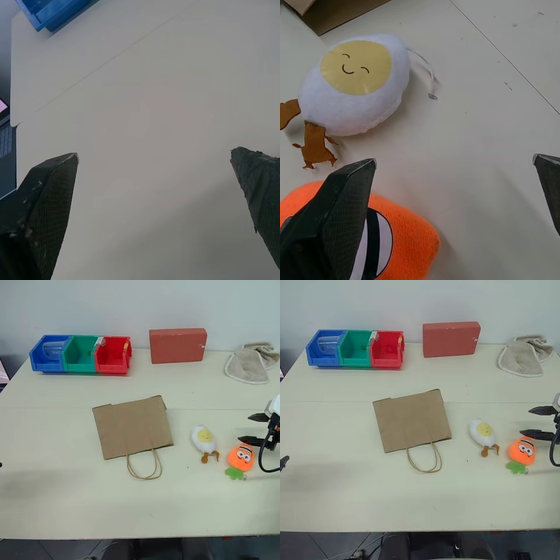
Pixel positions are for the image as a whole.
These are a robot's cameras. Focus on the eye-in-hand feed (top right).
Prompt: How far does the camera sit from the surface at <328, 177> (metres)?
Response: approx. 0.08 metres

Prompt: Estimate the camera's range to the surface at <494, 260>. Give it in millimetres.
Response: approx. 158 millimetres

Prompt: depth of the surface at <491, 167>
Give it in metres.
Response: approx. 0.19 metres

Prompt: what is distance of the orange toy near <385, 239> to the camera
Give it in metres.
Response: approx. 0.13 metres

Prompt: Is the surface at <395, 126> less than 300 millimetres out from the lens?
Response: yes

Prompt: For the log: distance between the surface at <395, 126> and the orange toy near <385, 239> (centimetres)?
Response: approx. 11 centimetres

